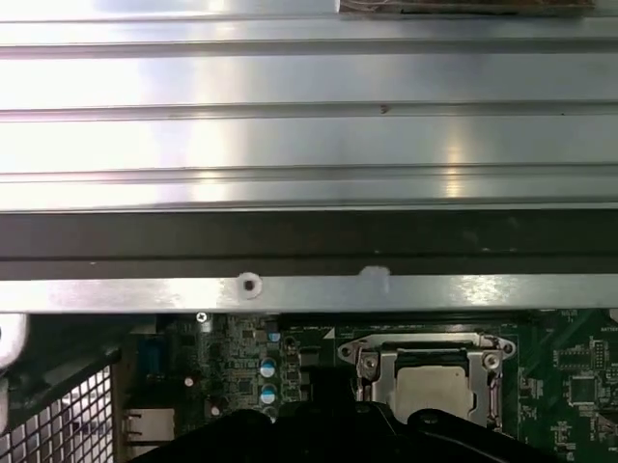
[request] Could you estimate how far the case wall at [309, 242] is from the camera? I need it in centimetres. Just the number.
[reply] 6.9
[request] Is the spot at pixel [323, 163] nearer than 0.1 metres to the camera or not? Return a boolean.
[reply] False
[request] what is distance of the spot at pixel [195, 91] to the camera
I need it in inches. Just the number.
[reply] 9.5
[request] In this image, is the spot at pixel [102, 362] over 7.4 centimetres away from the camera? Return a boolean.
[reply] True
